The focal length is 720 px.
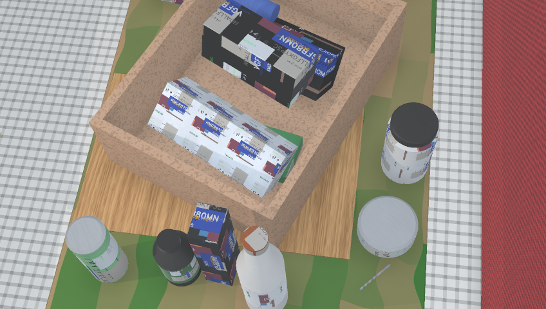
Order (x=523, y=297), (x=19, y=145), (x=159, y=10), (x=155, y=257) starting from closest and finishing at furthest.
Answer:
(x=155, y=257), (x=159, y=10), (x=523, y=297), (x=19, y=145)

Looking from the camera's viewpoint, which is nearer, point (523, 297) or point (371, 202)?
point (371, 202)

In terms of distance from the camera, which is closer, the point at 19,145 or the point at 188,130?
the point at 188,130

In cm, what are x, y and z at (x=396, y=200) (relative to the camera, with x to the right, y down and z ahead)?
(17.6, 6.6, 103.5)

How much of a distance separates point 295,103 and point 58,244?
1.118 meters

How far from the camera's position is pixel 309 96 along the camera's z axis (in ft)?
3.635

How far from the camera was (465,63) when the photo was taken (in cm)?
221.1

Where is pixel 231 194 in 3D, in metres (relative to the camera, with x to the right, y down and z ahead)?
(-0.055, 0.053, 0.956)

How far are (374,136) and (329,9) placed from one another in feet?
0.741

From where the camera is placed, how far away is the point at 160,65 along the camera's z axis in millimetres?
1100

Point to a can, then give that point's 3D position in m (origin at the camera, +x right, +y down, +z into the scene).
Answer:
(387, 226), at (0.161, 0.102, 1.018)

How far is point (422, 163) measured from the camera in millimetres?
1025

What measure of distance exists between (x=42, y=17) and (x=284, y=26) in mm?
1486

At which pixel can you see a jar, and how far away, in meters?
(409, 143), 0.969 meters

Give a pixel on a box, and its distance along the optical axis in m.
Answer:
(259, 52), 1.018 m

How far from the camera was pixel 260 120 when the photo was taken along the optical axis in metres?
1.139

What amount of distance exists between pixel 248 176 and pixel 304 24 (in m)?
0.336

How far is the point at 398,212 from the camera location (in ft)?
3.367

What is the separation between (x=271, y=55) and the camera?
3.339ft

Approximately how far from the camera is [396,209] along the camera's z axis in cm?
102.9
